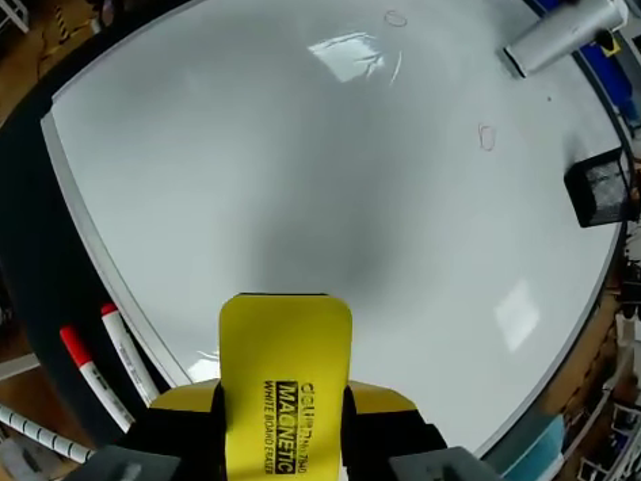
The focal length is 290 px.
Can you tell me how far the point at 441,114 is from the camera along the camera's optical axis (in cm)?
23.4

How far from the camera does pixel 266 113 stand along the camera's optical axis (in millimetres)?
209

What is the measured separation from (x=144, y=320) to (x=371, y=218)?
186mm

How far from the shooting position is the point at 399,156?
0.220m

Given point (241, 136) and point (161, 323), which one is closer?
point (161, 323)

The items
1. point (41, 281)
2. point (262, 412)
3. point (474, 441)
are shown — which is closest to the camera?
point (262, 412)

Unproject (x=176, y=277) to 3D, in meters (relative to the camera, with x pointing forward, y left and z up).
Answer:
(0.183, 0.102, -0.025)

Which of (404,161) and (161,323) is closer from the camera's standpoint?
(161,323)

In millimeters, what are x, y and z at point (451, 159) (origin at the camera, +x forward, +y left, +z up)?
(229, -118, 73)

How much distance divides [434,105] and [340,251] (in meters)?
0.170

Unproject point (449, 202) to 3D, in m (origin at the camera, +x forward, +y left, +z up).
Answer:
(0.223, -0.109, 0.033)

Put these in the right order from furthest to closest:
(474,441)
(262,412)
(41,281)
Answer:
(474,441) > (41,281) > (262,412)

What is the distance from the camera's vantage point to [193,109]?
20.1 centimetres

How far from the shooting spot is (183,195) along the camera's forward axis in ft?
0.628

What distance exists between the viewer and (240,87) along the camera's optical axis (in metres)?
0.209

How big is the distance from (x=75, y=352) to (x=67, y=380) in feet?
0.142

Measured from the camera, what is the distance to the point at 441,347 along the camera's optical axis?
0.679 feet

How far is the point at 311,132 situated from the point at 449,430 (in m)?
0.286

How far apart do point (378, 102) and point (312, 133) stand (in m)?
0.070

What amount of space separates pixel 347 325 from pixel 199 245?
5.30 inches

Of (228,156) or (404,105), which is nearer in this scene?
(228,156)

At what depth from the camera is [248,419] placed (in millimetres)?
84

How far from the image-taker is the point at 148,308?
177mm
